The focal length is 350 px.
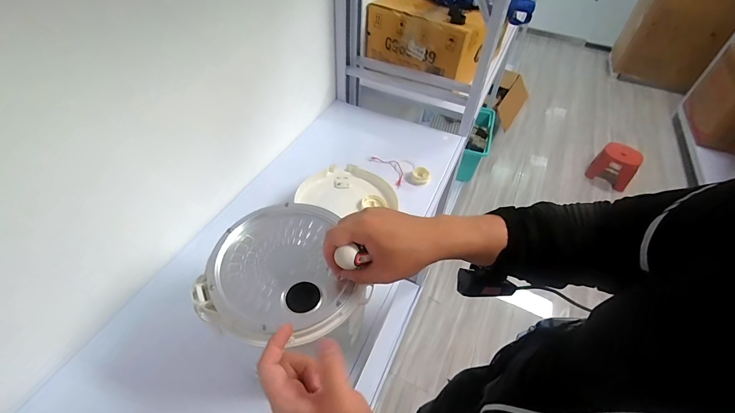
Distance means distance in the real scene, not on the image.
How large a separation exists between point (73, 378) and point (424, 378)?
125.9cm

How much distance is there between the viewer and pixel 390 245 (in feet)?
1.227

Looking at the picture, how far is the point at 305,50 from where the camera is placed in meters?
0.979

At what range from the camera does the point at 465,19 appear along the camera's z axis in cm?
107.2

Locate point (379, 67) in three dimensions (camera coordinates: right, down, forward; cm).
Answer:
(3.8, -43.1, 109.0)

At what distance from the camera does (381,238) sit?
0.373 metres

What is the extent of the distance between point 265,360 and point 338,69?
0.913 metres

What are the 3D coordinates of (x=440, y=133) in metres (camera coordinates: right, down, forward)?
(0.212, -0.212, 1.028)

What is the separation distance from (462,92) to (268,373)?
89.0cm

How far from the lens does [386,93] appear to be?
1.158m

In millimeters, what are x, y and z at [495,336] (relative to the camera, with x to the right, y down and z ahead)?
(536, 544, 1472)

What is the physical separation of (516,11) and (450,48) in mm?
314

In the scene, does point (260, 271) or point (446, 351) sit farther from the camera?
point (446, 351)

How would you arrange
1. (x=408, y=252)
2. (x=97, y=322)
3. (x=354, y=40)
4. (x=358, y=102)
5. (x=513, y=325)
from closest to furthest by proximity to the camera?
1. (x=408, y=252)
2. (x=97, y=322)
3. (x=354, y=40)
4. (x=358, y=102)
5. (x=513, y=325)

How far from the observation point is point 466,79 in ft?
3.935

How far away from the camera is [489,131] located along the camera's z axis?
6.943ft

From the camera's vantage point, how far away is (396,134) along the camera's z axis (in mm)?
1062

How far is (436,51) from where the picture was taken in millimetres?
1134

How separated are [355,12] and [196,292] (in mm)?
912

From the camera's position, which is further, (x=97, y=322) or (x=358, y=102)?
(x=358, y=102)

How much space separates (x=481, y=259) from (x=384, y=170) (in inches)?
19.89

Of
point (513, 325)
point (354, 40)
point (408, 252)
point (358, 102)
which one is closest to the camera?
point (408, 252)

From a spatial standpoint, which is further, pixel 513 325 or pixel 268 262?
pixel 513 325
